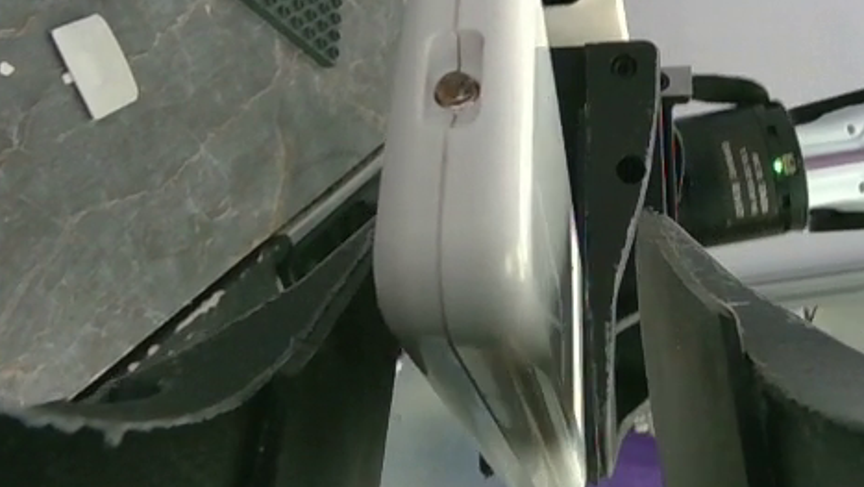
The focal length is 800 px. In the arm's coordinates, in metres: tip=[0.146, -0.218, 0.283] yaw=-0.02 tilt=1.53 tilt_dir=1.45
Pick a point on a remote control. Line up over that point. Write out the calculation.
Remote control: at (476, 145)
Where the gripper would land: left of the image
Error right in the image: about -0.054 m (measured in the arm's xy plane; from this camera angle, the point appears right of the landing spot)
Error up in the image: about -0.017 m
Image right, in the arm's axes = (cos(yaw), sin(yaw)) = (cos(-0.02), sin(-0.02)) = (1.000, -0.020)
Image up, in the arm's axes = (-sin(yaw), cos(yaw)) = (0.020, 1.000)
Move = error right * image right + error up * image up = -0.054 * (1.000, -0.020) + (-0.017) * (0.020, 1.000) = (-0.054, -0.016) m
Goal = tip + move = (0.146, -0.218) + (-0.054, -0.016) = (0.092, -0.234) m
Length of the move = sqrt((-0.054)^2 + (-0.016)^2) = 0.056 m
Lined up to begin with (within 0.02 m)? 0.056 >= 0.02, so no
